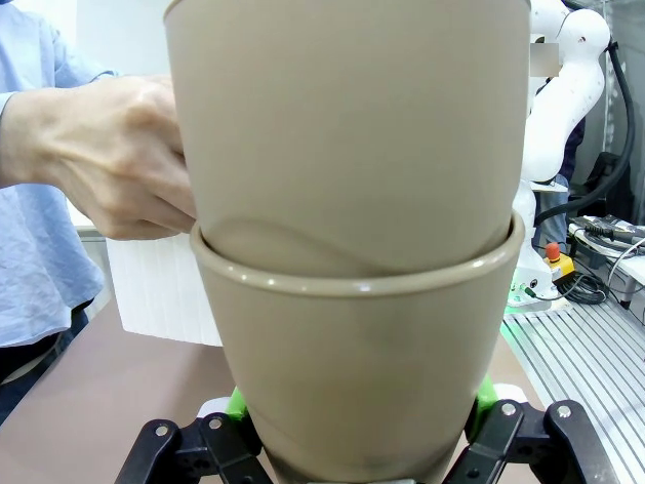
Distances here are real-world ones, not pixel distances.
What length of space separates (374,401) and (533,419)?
5.3 cm

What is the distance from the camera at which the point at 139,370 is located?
396 millimetres

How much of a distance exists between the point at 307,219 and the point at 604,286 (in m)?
1.099

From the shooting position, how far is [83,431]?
29.5cm

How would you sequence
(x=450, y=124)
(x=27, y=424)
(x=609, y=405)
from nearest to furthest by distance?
(x=450, y=124), (x=27, y=424), (x=609, y=405)

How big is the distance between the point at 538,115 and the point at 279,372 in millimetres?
772

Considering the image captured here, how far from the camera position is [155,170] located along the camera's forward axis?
15.5 centimetres

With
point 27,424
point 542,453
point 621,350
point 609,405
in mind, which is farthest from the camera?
point 621,350

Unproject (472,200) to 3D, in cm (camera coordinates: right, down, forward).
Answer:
(2.6, -0.7, 6.1)

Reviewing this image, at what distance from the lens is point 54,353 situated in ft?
1.383

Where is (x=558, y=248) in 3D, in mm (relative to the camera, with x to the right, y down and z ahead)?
(632, 16, 859)

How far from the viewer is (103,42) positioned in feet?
5.437

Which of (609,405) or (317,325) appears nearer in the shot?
(317,325)

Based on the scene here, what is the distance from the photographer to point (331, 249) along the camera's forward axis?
6.2 cm

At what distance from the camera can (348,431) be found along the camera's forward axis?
0.076 metres

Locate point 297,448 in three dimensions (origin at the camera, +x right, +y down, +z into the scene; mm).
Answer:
(-6, 52, 84)

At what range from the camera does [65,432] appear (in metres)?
0.288

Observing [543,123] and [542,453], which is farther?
[543,123]

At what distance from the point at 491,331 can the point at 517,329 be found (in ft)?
2.480

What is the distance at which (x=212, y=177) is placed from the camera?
0.213ft

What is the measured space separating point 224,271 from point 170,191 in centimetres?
10.9

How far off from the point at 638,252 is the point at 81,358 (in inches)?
50.18

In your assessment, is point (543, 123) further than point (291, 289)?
Yes
